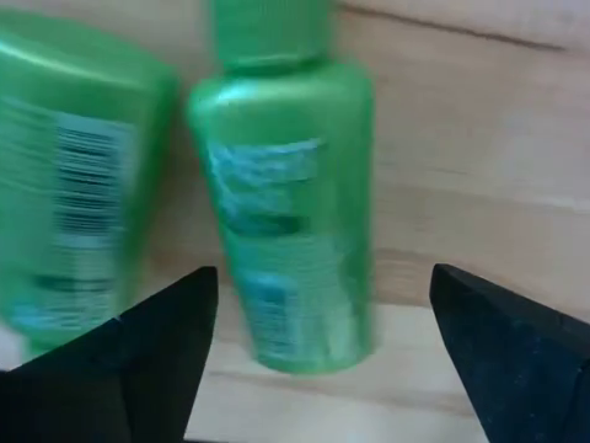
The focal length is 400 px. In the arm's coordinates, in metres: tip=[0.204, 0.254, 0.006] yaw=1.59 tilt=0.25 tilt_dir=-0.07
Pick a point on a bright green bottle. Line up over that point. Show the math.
Bright green bottle: at (279, 115)
Going straight down, the gripper lands at: (335, 289)
Offset right in the picture ≈ -0.013 m
Offset up in the picture ≈ 0.049 m
Picture right, in the arm's axes = (cos(yaw), sin(yaw)) = (cos(1.59), sin(1.59)) = (-0.019, 1.000)
Picture up, in the arm's axes = (-sin(yaw), cos(yaw)) = (-1.000, -0.019)
Move = offset right × picture right + offset up × picture up = -0.013 × (-0.019, 1.000) + 0.049 × (-1.000, -0.019) = (-0.049, -0.014) m
New position = tip + move = (0.204, 0.254) + (-0.049, -0.014) = (0.155, 0.240) m
Length of the move = √((-0.049)² + (-0.014)²) = 0.051 m
Already lined up (within 0.02 m)? 0.051 ≥ 0.02, so no
